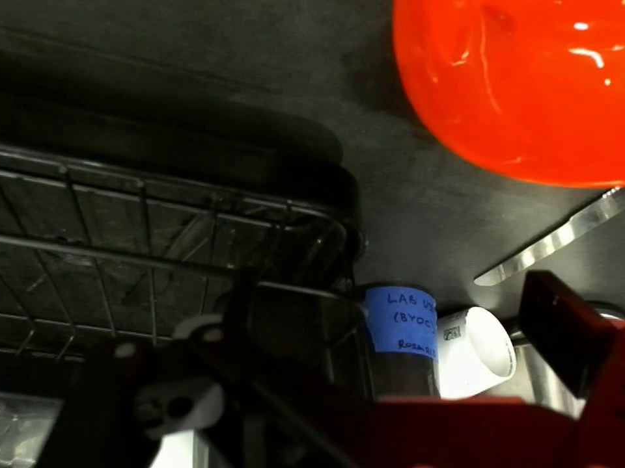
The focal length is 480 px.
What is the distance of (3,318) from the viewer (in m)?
0.345

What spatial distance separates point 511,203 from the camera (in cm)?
24.9

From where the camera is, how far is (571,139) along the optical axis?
164 mm

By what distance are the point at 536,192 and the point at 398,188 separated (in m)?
0.068

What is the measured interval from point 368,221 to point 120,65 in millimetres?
148

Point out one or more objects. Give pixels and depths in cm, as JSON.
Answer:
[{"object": "jar", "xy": [403, 374], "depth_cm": 29.6}, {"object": "paper cup", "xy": [474, 354], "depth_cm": 32.6}, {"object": "knife", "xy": [567, 234], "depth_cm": 26.6}]

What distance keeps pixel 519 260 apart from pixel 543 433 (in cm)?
22.3

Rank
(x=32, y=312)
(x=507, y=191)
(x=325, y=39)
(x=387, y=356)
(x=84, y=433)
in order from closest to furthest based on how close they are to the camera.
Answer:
(x=84, y=433) < (x=325, y=39) < (x=507, y=191) < (x=387, y=356) < (x=32, y=312)

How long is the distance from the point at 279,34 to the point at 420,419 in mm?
137

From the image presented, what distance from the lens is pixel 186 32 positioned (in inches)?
6.70

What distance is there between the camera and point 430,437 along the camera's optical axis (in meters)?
0.079

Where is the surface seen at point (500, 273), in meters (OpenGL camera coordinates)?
(0.121, -0.026, -0.310)

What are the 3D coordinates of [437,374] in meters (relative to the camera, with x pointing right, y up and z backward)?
(0.082, -0.092, -0.313)

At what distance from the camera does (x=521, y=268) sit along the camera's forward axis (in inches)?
11.73

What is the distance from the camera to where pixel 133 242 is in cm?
25.4

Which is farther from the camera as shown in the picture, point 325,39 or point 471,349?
point 471,349

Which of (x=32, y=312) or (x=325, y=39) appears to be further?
(x=32, y=312)

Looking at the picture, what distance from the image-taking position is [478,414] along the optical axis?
0.091 meters
